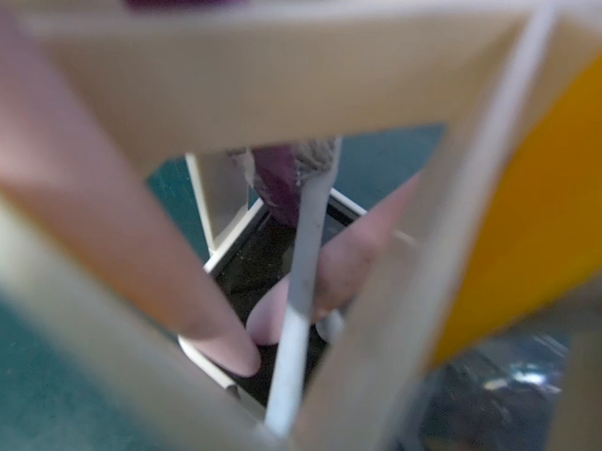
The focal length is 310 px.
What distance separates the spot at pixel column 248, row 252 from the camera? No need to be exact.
~5 in
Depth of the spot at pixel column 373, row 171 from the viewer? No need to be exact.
~7 in
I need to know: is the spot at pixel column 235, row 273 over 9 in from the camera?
no
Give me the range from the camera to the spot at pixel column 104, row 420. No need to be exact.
~4 in
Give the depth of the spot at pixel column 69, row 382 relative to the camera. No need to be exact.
~4 in
